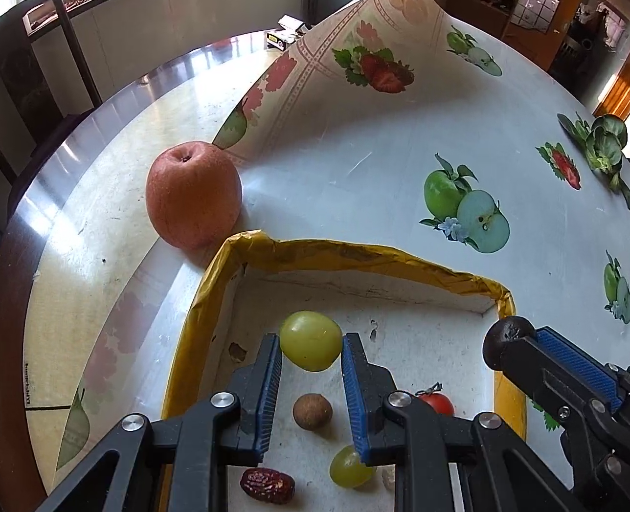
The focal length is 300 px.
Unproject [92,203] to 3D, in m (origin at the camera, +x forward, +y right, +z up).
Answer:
(0.258, -0.240, 0.059)

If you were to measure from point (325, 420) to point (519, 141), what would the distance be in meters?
0.339

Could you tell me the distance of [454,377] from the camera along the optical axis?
17.6 centimetres

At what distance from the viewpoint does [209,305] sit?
142 millimetres

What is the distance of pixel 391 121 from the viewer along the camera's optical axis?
0.867 feet

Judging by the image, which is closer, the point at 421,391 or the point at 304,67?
the point at 421,391

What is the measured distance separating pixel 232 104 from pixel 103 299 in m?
0.279

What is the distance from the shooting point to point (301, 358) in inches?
4.37

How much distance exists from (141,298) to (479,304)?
0.780 ft

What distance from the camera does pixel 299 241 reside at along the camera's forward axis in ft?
0.532

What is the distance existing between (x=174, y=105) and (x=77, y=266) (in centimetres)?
25.1

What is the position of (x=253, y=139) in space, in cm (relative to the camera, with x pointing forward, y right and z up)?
(24.7, -5.3, 10.2)

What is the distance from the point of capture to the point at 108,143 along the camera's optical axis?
0.305 m

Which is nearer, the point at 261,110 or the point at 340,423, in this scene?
the point at 340,423

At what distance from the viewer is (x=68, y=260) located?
22.5cm

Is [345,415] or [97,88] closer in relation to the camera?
[345,415]

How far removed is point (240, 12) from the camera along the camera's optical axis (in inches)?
38.48
